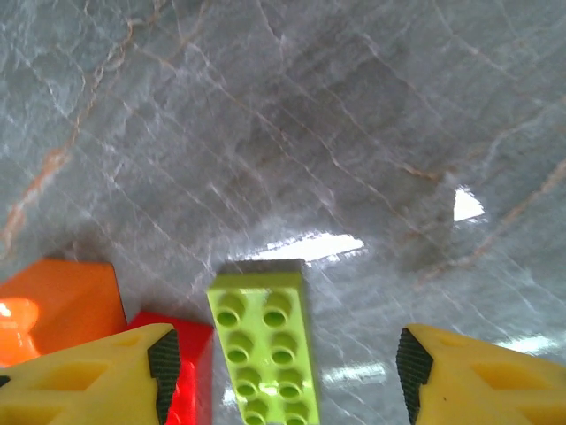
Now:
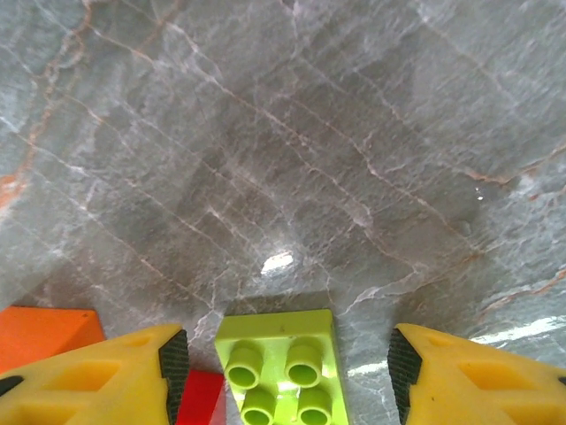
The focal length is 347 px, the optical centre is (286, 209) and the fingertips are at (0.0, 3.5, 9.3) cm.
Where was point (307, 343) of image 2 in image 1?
[280, 296]
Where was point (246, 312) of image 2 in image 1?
[234, 272]
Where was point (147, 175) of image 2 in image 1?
[164, 156]
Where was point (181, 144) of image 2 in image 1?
[192, 133]
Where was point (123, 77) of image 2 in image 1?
[152, 80]
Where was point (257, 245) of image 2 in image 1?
[246, 217]
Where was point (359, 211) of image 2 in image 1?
[325, 193]
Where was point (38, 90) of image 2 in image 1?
[86, 86]
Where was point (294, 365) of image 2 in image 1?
[269, 311]
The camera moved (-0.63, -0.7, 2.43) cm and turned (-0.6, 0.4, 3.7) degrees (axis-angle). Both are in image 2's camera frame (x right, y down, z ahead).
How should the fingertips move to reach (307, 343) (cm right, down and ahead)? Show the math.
Same point in image 1: (280, 296)
Lens distortion: small
Without the rotation = (280, 296) rotated by (0.6, -0.4, -3.7) degrees = (283, 292)
Parallax in y = 292 - 343 = -51 px
Pixels from centre = 292 - 209 = 83 px
Depth = (focal length × move down - pixels from centre × move ahead) / parallax = (347 × (-0.7) - 83 × 2.43) / (-51) = (-242.9 - 201.69) / (-51) = -444.59 / (-51) = 8.7 cm
Right of the camera = (x - centre x) × depth / focal length = (307 - 286) × 8.7 / 347 = 0.5 cm
Down from the camera = (y - centre y) × depth / focal length = (343 - 209) × 8.7 / 347 = 3.4 cm
Offset = (right, down, depth) - fingertips = (0.5, 3.4, 8.7) - (0.0, 3.5, 9.3) = (0.5, -0.1, -0.6) cm
Between the fingers? yes
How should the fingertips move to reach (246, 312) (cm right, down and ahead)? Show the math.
Same point in image 1: (234, 272)
Lens distortion: small
Without the rotation = (234, 272) rotated by (0.6, -0.4, -3.7) degrees = (236, 272)
Parallax in y = 272 - 312 = -40 px
Pixels from centre = 272 - 209 = 63 px
Depth = (focal length × move down - pixels from centre × move ahead) / parallax = (347 × (-0.7) - 63 × 2.43) / (-40) = (-242.9 - 153.09) / (-40) = -395.99 / (-40) = 9.9 cm
Right of the camera = (x - centre x) × depth / focal length = (246 - 286) × 9.9 / 347 = -1.1 cm
Down from the camera = (y - centre y) × depth / focal length = (312 - 209) × 9.9 / 347 = 2.9 cm
Offset = (right, down, depth) - fingertips = (-1.1, 2.9, 9.9) - (0.0, 3.5, 9.3) = (-1.1, -0.6, 0.6) cm
Between the fingers? maybe
